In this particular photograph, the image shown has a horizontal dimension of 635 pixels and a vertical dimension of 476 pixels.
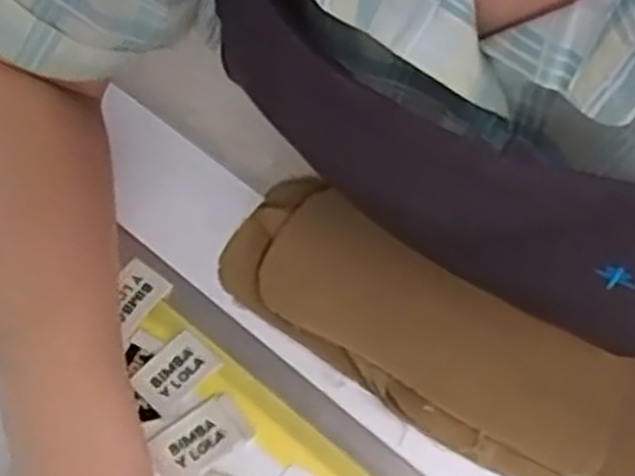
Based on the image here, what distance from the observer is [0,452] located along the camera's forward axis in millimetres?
408

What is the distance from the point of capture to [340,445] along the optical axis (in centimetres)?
41.0

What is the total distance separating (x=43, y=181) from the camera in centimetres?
39.4

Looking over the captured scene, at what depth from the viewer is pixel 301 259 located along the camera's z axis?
0.437m

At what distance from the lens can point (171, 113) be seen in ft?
1.638

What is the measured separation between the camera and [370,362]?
41.0 centimetres

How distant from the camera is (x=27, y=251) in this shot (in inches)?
15.09

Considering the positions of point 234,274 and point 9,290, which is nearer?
point 9,290

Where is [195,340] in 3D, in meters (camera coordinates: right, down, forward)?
(-0.061, 0.052, 0.433)

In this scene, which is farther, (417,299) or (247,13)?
(417,299)

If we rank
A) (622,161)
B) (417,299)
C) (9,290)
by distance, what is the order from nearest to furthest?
(622,161) < (9,290) < (417,299)

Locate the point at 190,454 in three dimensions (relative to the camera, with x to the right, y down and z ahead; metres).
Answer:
(-0.060, 0.104, 0.409)

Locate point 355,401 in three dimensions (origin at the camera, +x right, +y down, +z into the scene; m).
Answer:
(0.019, 0.082, 0.423)

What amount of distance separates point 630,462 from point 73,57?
1.071 feet

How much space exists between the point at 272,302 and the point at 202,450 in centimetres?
7.9

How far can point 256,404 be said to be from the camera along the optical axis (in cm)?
41.8

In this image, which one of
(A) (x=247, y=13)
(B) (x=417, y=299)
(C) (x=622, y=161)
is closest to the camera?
(C) (x=622, y=161)

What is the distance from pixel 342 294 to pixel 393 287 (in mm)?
27

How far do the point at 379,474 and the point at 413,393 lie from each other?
4.2cm

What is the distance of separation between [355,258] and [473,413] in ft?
0.327

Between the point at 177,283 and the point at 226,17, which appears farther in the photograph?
the point at 177,283

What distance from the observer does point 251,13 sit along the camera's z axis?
0.318 metres

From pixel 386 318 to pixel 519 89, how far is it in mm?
160
